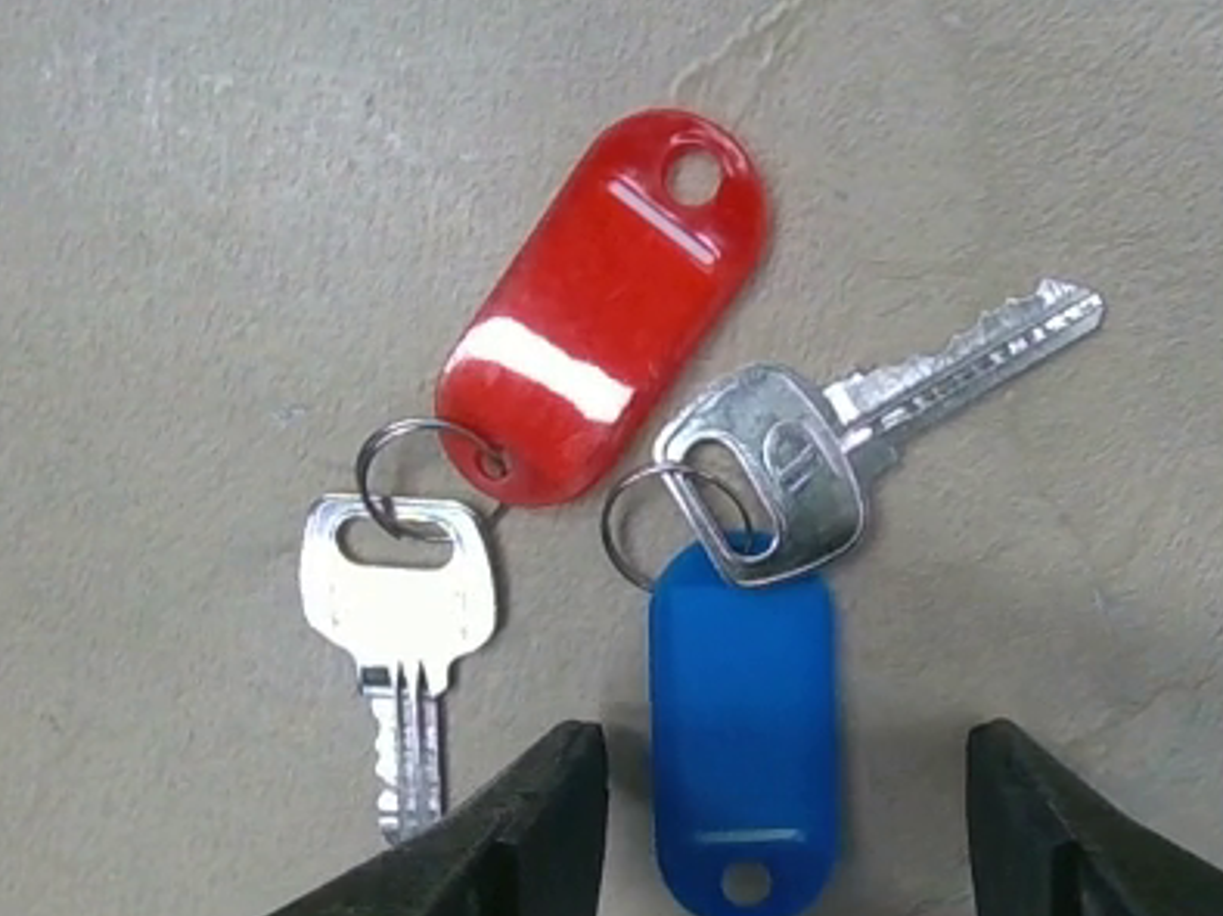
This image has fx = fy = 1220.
Q: Toward the red-tagged key, does the blue tag need to move up or down in the image?
A: up
Q: For grasp planning: is the width of the red-tagged key less than 0.9 centimeters? (yes/no)
A: No.
